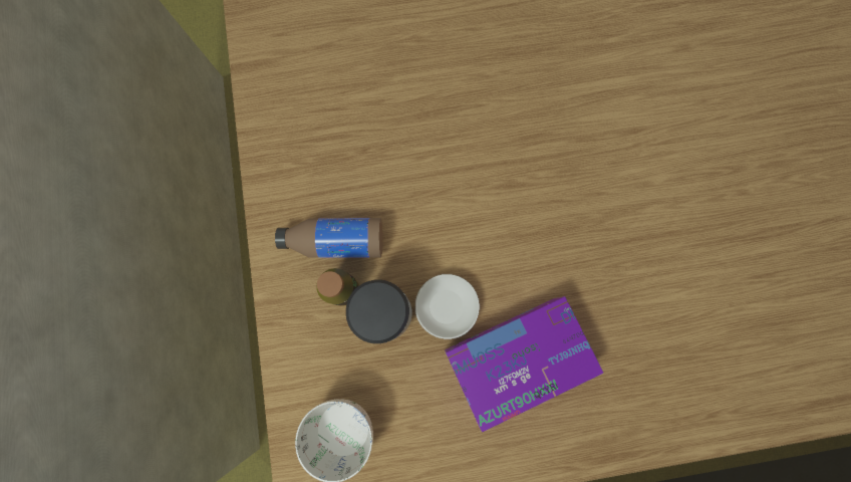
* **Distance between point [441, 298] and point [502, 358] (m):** 0.120 meters
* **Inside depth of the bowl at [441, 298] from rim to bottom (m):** 0.024 meters
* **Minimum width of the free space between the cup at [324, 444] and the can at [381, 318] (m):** 0.078 meters
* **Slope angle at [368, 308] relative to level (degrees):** 0 degrees
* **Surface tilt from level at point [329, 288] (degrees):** 0 degrees
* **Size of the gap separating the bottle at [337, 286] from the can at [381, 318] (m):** 0.007 meters
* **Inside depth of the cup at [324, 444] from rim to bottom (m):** 0.063 meters
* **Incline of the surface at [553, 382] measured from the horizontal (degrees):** 0 degrees
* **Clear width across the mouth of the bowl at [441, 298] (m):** 0.082 meters
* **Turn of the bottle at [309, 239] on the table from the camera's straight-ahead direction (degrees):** 90 degrees
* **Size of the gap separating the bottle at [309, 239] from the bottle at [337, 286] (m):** 0.019 meters
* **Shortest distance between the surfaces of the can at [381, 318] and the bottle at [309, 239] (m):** 0.038 meters
